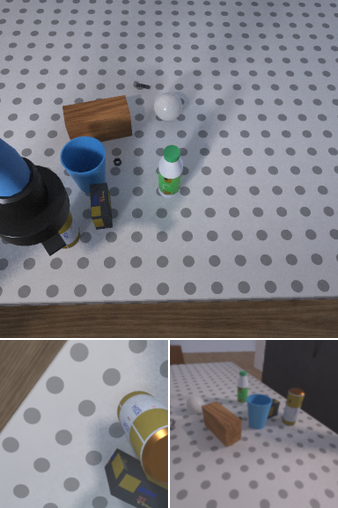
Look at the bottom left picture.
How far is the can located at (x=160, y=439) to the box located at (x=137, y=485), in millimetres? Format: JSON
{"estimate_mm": 109}
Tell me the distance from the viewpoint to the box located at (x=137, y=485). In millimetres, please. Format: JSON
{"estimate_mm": 308}
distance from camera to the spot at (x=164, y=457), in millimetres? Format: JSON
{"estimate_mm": 220}
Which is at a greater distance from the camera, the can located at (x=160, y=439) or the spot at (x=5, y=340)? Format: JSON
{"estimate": "spot at (x=5, y=340)"}
